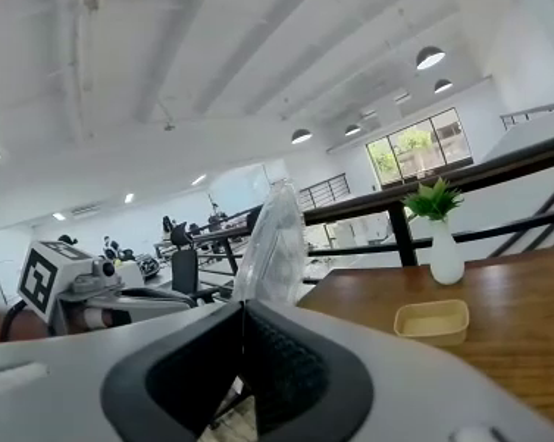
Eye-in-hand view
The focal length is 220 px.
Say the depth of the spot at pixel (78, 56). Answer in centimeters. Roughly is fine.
151 centimeters
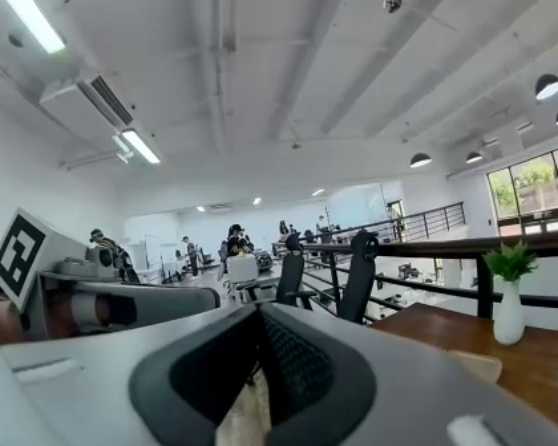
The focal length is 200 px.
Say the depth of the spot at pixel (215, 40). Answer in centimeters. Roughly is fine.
173 centimeters
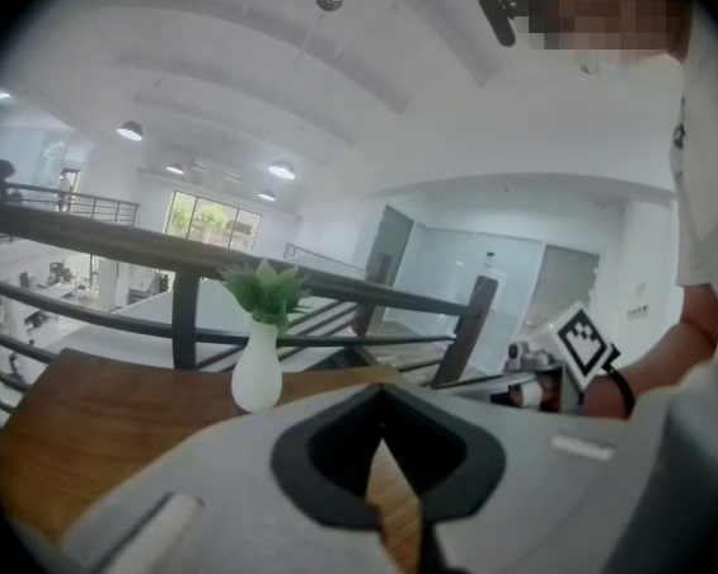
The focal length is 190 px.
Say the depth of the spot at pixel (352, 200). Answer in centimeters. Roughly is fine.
362 centimeters
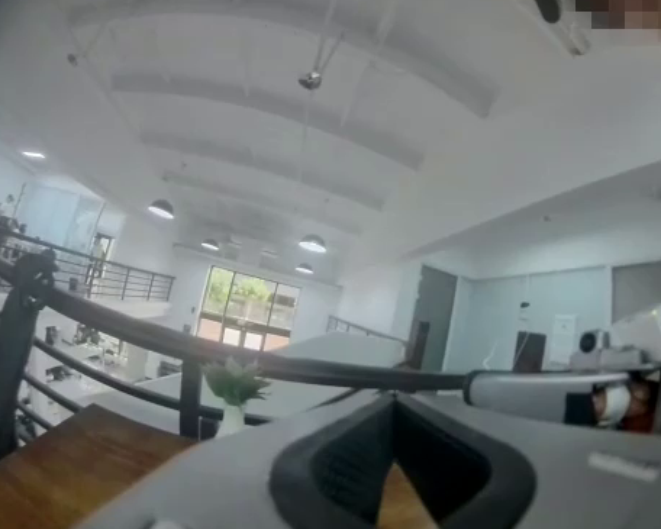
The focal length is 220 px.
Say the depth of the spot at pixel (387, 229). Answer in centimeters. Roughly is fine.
392 centimeters
